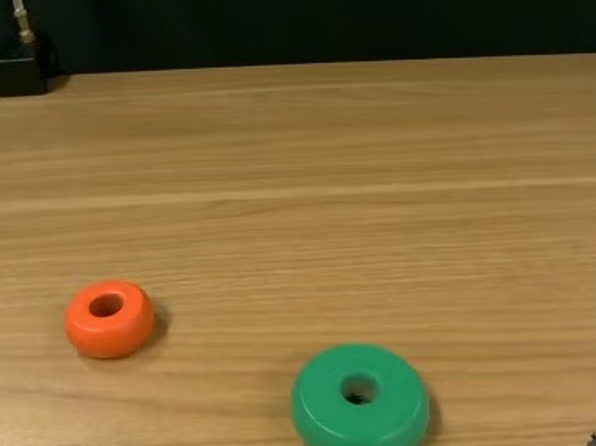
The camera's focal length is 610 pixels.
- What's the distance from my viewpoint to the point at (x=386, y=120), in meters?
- 0.507 m
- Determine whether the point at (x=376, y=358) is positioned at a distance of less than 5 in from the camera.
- no
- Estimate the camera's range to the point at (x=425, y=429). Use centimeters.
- 26.3 cm
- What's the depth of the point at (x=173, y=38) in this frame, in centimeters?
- 70.6 cm
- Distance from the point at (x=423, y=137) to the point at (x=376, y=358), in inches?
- 9.9 in
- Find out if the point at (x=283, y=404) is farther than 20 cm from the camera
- yes
